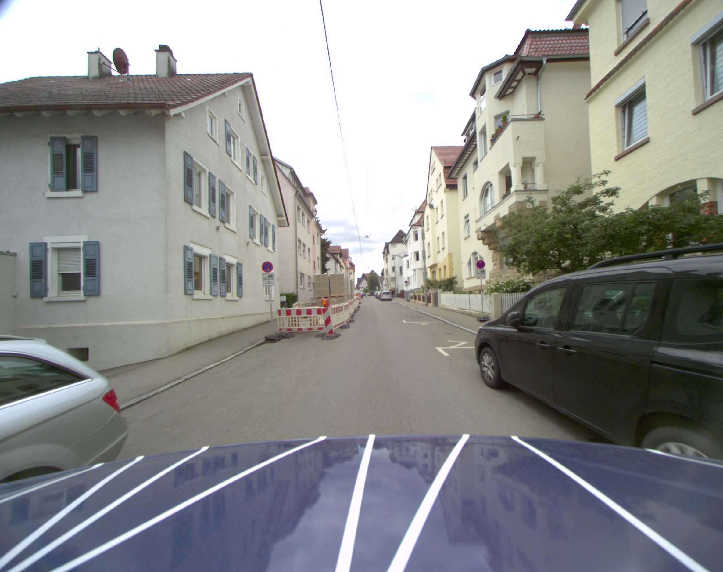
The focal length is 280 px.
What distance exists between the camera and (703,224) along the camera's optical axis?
17.0 ft

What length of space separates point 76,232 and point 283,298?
11843 mm

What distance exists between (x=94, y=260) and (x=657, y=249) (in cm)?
1400

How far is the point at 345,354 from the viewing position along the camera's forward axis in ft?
25.5

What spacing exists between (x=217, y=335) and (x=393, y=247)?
67.0 meters

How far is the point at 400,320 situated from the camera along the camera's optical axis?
51.6 feet

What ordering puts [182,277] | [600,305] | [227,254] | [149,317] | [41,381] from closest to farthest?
[41,381], [600,305], [149,317], [182,277], [227,254]

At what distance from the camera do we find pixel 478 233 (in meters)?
19.1

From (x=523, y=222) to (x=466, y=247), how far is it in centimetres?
1194

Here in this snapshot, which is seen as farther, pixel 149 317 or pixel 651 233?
pixel 149 317

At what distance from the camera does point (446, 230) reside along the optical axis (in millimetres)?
27289

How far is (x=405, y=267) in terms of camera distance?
51609mm

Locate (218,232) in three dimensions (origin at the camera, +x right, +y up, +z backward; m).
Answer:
(-5.38, 2.00, -10.81)

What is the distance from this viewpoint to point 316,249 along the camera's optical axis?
3104 cm

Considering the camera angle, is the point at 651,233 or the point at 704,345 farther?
the point at 651,233

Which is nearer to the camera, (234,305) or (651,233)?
(651,233)

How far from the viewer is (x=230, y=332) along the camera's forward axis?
1125 cm

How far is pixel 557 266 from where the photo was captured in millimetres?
7581

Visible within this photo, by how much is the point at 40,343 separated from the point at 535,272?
46.9ft

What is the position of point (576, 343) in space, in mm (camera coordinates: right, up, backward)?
(2060, -548, -2551)

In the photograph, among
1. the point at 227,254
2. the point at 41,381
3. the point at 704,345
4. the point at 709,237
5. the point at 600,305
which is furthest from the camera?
the point at 227,254

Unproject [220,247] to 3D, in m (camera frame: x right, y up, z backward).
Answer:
(-5.46, 1.48, -11.11)

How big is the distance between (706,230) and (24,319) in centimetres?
1670
